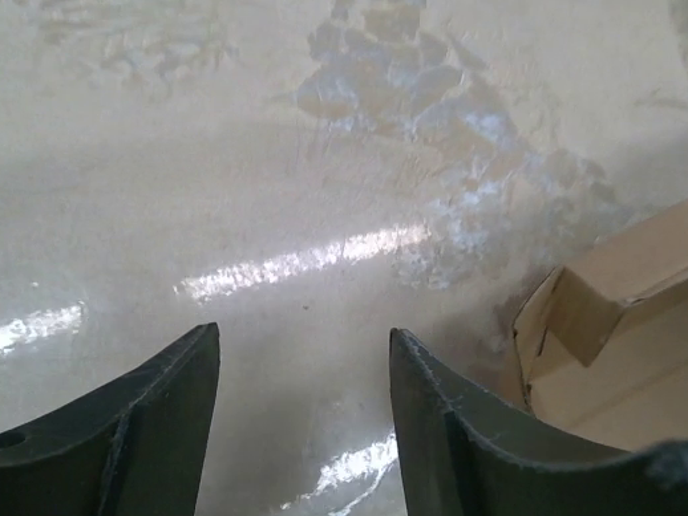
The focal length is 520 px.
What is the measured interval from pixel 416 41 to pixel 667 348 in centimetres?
18.3

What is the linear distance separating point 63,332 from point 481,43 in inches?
8.80

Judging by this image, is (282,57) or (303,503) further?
(282,57)

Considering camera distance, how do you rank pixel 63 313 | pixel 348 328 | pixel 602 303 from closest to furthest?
pixel 602 303 → pixel 63 313 → pixel 348 328

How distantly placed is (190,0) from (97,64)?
4.8cm

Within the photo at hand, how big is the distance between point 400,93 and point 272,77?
5.8 cm

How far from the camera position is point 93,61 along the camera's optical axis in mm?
197

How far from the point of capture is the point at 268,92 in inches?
8.49

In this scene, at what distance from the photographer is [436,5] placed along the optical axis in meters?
0.25

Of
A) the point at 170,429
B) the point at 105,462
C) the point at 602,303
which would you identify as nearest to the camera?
the point at 105,462

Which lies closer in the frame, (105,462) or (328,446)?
(105,462)

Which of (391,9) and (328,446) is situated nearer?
(328,446)

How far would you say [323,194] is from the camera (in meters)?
0.21

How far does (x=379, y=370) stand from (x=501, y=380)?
0.06 metres

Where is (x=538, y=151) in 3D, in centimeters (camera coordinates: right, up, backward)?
(9.3, 5.1, -24.8)

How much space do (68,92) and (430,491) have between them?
188mm

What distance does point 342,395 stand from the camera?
0.20 meters

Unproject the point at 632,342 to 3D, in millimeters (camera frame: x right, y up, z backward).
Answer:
(131, -39, -237)

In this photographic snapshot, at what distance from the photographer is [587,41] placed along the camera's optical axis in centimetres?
27.2

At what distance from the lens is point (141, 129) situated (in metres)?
0.20

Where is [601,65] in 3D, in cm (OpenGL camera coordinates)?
(13.4, 10.1, -27.1)

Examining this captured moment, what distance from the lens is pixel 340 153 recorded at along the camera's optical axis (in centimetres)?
21.9

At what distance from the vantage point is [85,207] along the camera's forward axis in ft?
0.61
